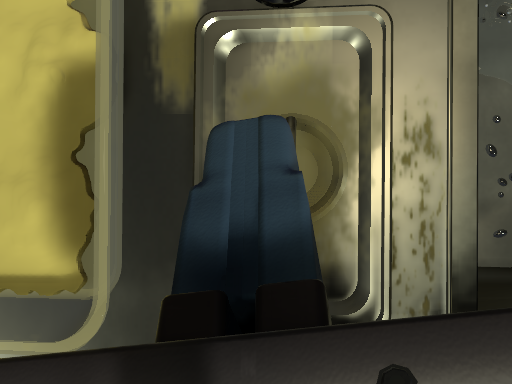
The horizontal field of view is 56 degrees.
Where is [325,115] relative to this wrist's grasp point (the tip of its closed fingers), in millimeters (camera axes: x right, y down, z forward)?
(36, -36, 130)

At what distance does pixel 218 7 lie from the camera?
0.27m

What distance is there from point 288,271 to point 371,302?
18.4 centimetres

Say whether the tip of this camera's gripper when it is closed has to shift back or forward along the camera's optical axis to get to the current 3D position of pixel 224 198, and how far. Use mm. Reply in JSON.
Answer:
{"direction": "back", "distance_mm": 33}

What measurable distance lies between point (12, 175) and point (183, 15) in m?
0.13

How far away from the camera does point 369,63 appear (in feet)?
0.84

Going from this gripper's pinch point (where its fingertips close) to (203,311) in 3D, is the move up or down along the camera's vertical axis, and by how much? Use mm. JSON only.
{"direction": "down", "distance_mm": 24}

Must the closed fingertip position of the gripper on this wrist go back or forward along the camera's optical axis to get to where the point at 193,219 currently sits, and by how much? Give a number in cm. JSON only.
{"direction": "back", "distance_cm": 3.6}

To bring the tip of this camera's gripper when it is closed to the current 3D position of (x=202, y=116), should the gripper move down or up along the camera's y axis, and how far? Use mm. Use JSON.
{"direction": "up", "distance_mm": 36}

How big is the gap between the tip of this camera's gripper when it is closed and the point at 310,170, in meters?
0.14

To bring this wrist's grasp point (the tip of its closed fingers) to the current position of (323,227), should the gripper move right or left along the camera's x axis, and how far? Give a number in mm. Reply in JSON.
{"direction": "right", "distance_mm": 35}

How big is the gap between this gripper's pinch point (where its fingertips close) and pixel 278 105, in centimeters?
14.0

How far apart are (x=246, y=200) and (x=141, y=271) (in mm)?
191

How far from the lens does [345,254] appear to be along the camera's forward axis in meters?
0.26

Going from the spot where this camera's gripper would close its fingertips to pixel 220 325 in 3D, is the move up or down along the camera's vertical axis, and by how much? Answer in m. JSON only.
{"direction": "down", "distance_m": 0.026}

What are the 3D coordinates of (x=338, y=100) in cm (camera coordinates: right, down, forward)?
(4.5, -4.9, 26.0)

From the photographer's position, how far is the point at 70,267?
10.63 inches

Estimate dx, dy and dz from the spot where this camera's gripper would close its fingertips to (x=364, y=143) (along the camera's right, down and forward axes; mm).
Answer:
(56, -21, 124)

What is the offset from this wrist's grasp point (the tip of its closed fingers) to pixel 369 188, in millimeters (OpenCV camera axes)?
(58, 3, 122)

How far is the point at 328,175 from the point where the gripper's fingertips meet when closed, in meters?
0.14
